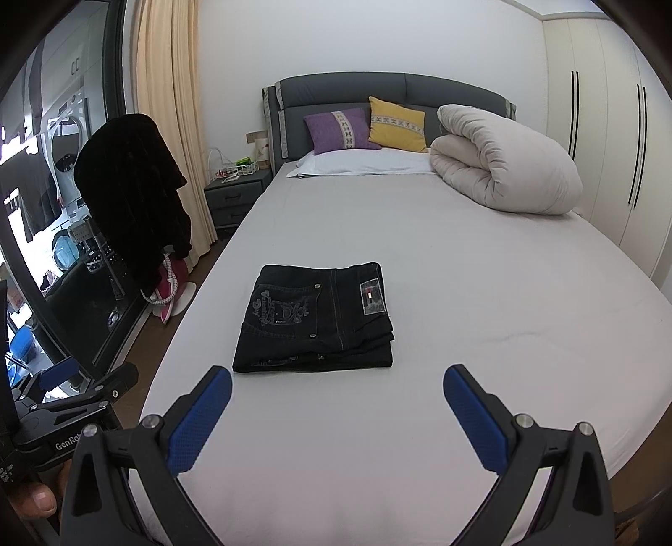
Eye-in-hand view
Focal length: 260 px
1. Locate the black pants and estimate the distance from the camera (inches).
(315, 319), 17.0in
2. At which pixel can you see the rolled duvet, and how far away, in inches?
(504, 164), 30.8in
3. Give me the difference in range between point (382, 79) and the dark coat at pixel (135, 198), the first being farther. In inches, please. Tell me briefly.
Point (382, 79) is 20.7in farther back.
